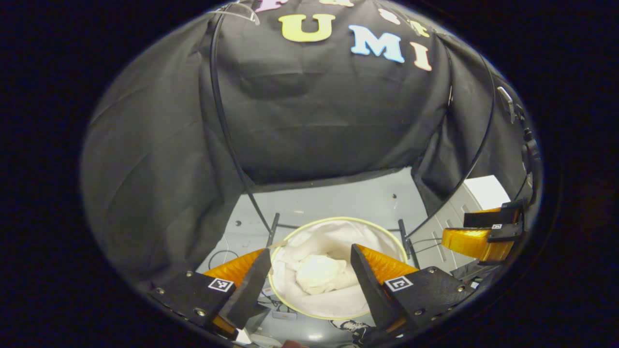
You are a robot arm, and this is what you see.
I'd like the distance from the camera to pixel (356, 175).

45.6 centimeters.

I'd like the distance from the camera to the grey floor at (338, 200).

40.9 centimeters.

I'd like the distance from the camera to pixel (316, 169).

42.8 centimeters.

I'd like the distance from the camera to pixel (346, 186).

43.8 centimeters.

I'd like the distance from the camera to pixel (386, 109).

31.9 centimeters.

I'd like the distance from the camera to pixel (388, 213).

36.9 centimeters.

